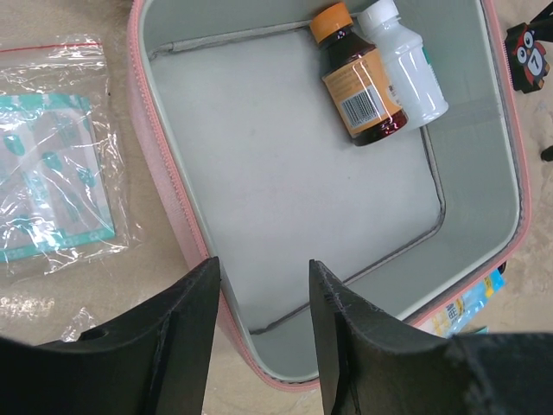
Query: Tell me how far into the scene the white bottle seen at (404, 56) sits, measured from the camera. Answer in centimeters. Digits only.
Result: 25.6
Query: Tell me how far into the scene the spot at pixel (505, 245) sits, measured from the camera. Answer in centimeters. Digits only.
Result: 26.4
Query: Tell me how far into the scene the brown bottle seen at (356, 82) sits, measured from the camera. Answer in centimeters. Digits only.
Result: 24.2
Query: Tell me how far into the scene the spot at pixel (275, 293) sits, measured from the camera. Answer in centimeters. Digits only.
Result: 25.7
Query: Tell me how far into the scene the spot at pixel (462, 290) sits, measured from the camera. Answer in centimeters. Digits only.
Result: 23.3
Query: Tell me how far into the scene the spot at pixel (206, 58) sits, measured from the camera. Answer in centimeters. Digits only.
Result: 23.0
